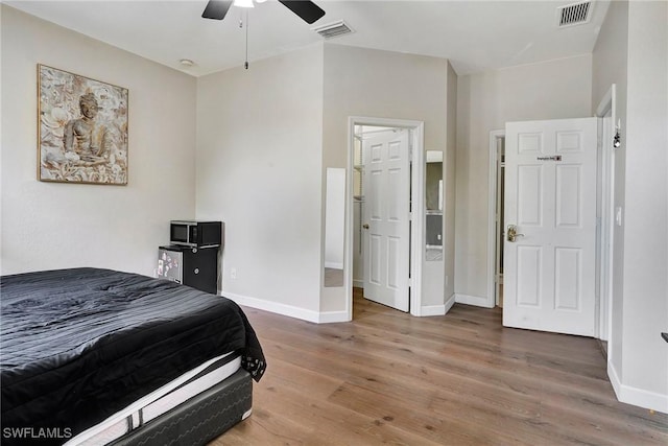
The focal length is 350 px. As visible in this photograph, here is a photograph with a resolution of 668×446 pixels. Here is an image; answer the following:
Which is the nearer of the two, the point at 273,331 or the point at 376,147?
the point at 273,331

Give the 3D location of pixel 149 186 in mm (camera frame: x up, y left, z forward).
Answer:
(424, 2140, 4020)

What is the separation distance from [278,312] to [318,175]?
1569 mm

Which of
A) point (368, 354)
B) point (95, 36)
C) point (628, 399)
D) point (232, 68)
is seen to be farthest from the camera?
point (232, 68)

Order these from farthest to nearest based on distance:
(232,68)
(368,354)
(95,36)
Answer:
1. (232,68)
2. (95,36)
3. (368,354)

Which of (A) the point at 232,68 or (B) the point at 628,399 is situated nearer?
(B) the point at 628,399

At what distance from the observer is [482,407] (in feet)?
6.81

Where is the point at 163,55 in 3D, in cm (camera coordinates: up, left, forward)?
(186, 190, 385)

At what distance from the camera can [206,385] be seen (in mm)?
1685

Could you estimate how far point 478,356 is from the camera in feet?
9.19

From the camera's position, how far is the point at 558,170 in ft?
10.9

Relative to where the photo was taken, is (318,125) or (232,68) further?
(232,68)

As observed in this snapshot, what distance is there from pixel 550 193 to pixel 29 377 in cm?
389

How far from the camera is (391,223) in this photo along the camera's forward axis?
4.10 meters

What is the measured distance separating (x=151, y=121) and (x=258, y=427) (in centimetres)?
357

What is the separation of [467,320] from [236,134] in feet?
11.1

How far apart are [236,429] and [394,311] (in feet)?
8.03

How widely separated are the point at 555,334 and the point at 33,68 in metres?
5.38

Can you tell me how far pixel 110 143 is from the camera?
361 centimetres

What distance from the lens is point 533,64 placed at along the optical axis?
12.7 feet

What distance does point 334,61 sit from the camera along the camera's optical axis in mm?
3518

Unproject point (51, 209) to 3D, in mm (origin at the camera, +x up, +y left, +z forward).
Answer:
(125, 2603, 3189)

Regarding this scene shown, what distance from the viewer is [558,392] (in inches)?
89.4
